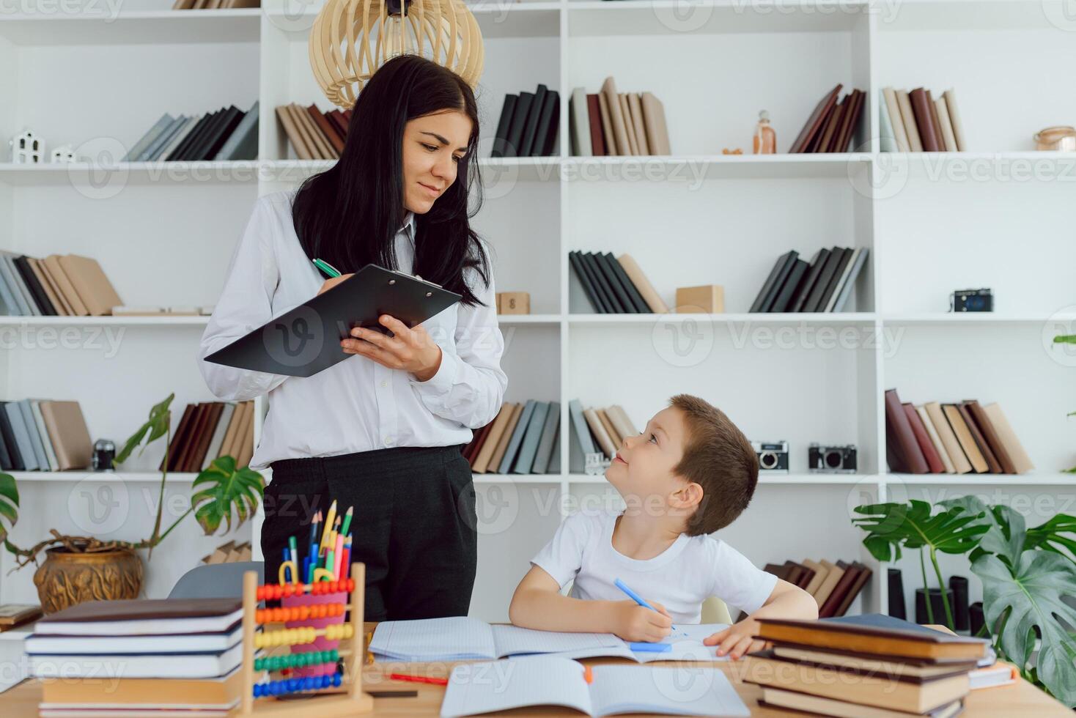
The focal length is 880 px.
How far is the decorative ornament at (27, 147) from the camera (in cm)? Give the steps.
Edge pixels: (9, 144), (44, 144)
Physical span ≈ 12.6 cm
Span in pixels = 44 - 9 = 35 px
Distance = focal length * physical span / span in pixels = 880 * 12.6 / 35 = 316.8 cm
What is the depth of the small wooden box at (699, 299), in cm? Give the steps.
Edge pixels: (675, 299), (724, 299)
Physical span ≈ 16.7 cm
Span in pixels = 724 - 675 = 49 px
Distance = focal length * physical span / span in pixels = 880 * 16.7 / 49 = 299.9 cm
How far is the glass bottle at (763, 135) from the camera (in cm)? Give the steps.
Edge pixels: (764, 110), (764, 154)
Physical span ≈ 15.5 cm
Span in pixels = 154 - 110 = 44 px
Distance = focal length * physical span / span in pixels = 880 * 15.5 / 44 = 310.0 cm
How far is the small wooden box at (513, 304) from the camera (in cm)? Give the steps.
Edge pixels: (496, 303), (530, 303)
Physical span ≈ 11.6 cm
Span in pixels = 530 - 496 = 34 px
Distance = focal length * physical span / span in pixels = 880 * 11.6 / 34 = 300.2 cm
